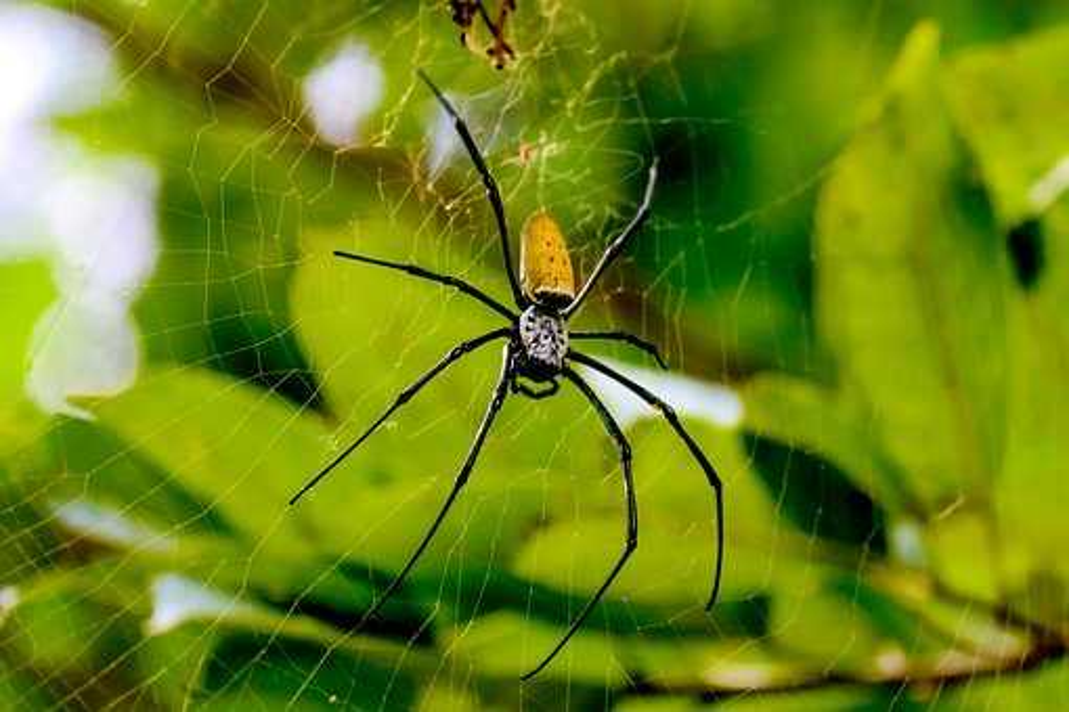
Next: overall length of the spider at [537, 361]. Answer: Somewhere around 4.8 inches.
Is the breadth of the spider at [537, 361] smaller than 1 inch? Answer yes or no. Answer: no
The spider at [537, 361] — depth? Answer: Depth: 18.5 inches.
